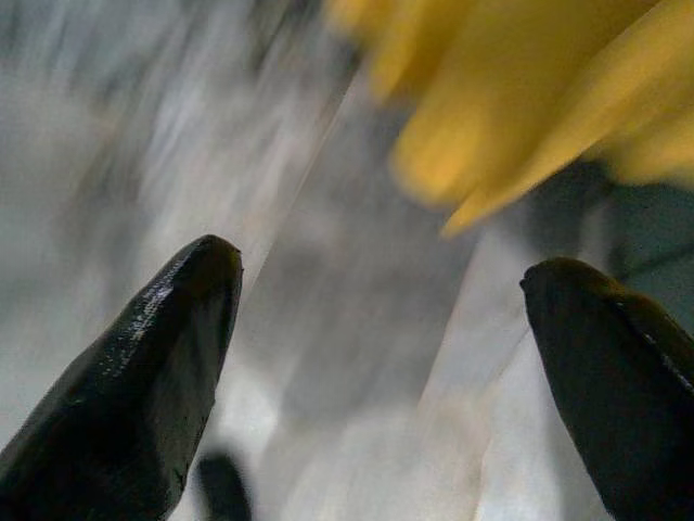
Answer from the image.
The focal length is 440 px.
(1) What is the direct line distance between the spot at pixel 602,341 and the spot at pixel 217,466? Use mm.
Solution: 636
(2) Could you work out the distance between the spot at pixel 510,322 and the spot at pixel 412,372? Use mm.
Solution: 188
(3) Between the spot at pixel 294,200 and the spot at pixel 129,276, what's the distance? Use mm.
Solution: 268
